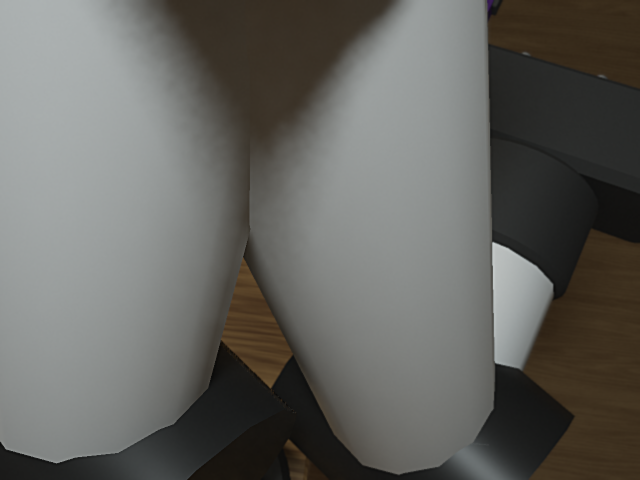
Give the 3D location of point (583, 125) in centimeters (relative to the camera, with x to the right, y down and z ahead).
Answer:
(10.9, -4.7, 32.5)

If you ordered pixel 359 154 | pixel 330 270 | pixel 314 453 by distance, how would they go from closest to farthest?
pixel 359 154, pixel 330 270, pixel 314 453

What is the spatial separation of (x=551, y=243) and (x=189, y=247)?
0.663 feet

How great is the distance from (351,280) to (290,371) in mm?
135

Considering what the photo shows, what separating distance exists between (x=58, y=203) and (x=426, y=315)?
94mm

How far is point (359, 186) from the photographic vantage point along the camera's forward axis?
0.460 feet

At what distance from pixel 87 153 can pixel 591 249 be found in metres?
1.33

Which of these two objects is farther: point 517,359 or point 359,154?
point 517,359

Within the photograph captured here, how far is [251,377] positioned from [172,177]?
0.11m

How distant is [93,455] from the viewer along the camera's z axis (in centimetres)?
19.3

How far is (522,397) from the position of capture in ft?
0.94

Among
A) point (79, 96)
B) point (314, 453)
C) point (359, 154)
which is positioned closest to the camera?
point (79, 96)

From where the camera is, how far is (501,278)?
0.997 feet

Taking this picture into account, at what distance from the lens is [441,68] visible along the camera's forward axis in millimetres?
127

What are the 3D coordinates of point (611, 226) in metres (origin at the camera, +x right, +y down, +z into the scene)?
(0.129, -0.006, 0.350)

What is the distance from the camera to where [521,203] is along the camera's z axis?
0.31 meters

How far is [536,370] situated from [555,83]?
0.99 meters

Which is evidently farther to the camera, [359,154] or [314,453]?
[314,453]

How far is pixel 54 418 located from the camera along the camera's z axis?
177 millimetres

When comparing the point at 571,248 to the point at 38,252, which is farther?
the point at 571,248

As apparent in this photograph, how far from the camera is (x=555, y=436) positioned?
279mm

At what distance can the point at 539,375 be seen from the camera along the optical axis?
1249 millimetres

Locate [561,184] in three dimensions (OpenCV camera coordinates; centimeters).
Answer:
(9.6, -2.2, 31.4)
